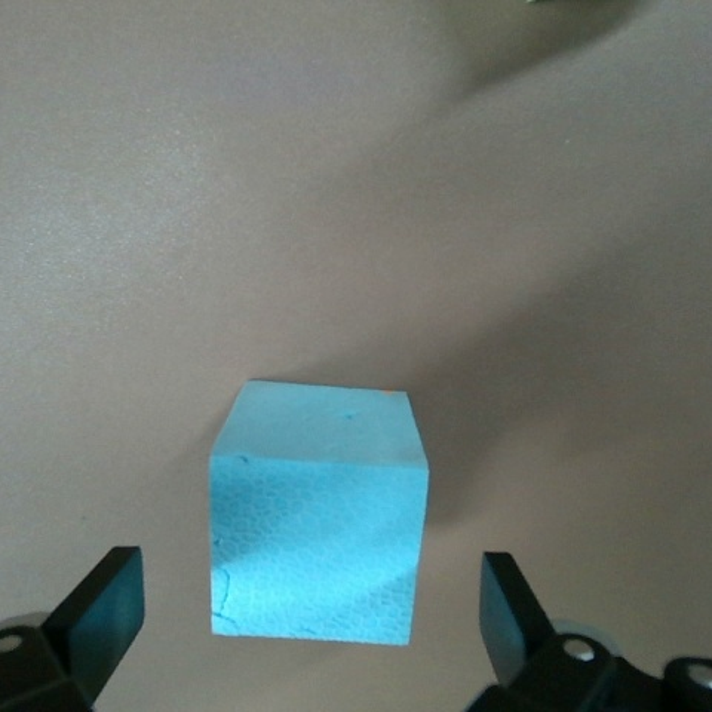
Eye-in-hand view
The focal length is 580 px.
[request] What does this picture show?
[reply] A light blue foam-like block sits on a plain greyish-beige surface between two black gripper fingers, with a sliver of something greenish at the top edge.
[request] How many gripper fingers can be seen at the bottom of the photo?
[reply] Two fingers
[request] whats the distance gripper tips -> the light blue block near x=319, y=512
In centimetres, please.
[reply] Approx. 2.4 cm.
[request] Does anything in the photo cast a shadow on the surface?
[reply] Yes, there are shadows on the surface.
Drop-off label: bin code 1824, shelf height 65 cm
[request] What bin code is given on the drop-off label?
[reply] Bin code 1824
